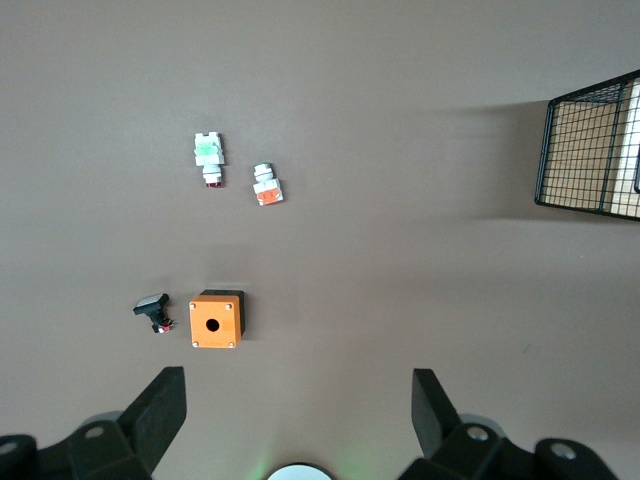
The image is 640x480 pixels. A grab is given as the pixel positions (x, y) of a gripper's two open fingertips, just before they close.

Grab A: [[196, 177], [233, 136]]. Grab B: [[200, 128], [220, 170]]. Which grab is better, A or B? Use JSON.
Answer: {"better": "A", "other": "finger_hits_object"}

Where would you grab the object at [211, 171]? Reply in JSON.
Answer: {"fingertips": [[194, 162], [230, 158]]}

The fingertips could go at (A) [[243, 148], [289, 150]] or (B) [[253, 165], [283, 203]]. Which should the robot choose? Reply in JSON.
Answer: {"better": "B", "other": "misses"}

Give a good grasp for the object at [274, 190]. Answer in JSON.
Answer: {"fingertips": [[251, 188], [285, 178]]}

